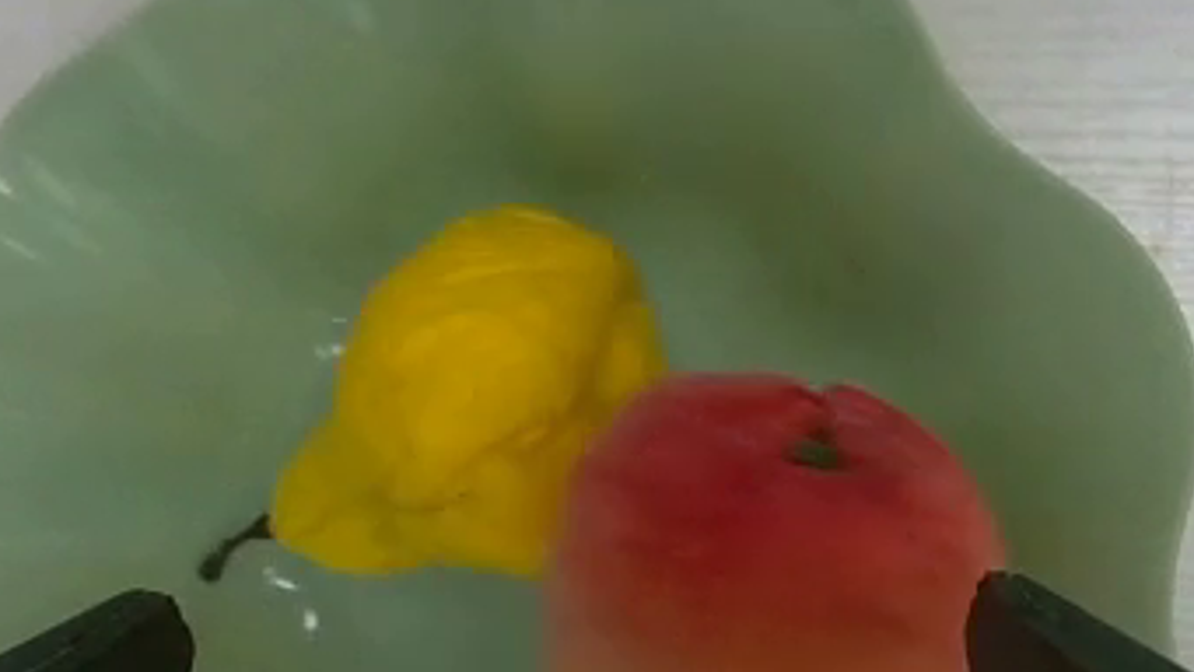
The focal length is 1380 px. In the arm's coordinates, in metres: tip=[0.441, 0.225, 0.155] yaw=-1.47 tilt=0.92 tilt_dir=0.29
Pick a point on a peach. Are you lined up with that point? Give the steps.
Peach: at (772, 551)
Where the gripper would land if lowered vertically: (670, 580)
Error right in the image ≈ 0.014 m
Error up in the image ≈ 0.004 m
Image right, in the arm's axes = (cos(yaw), sin(yaw)) = (cos(-1.47), sin(-1.47)) = (0.101, -0.995)
Image up, in the arm's axes = (-sin(yaw), cos(yaw)) = (0.995, 0.101)
Move = error right · image right + error up · image up = 0.014 · (0.101, -0.995) + 0.004 · (0.995, 0.101) = (0.005, -0.014) m
Target = tip + move = (0.441, 0.225) + (0.005, -0.014) = (0.446, 0.211) m
Distance to move = √(0.005² + (-0.014)²) = 0.015 m
Lined up (within 0.02 m)? 0.015 < 0.02, so yes
